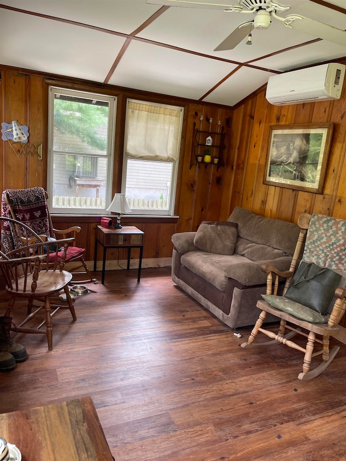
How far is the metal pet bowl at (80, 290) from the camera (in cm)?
362.7
